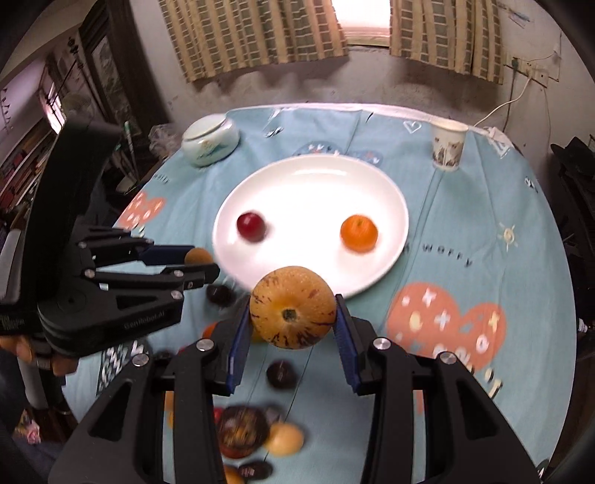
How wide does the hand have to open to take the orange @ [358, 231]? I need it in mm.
44
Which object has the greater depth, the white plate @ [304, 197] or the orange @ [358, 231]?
white plate
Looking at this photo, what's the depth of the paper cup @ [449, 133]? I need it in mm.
272
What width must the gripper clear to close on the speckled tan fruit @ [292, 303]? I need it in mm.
39
